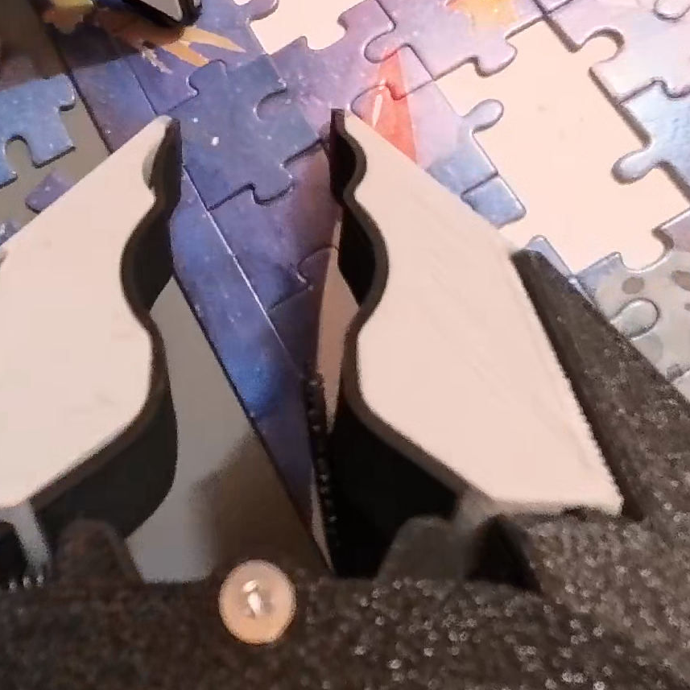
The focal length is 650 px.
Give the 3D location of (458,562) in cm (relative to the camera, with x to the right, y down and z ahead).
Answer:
(0.9, 1.8, 6.6)

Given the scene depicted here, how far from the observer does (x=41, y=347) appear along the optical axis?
7.7 cm

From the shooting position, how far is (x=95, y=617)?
0.06m

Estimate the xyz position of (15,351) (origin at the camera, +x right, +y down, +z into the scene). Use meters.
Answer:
(-0.040, 0.000, 0.076)

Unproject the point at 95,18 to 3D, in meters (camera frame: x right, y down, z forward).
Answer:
(-0.066, -0.084, 0.148)

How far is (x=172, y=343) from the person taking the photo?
0.492ft

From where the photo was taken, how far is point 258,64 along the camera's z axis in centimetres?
14.8

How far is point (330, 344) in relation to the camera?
0.491 feet

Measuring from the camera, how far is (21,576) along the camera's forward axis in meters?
0.07

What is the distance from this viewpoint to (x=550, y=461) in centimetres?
7.4

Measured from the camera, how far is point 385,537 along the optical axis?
149mm

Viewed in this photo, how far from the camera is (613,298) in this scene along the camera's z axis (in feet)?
0.49
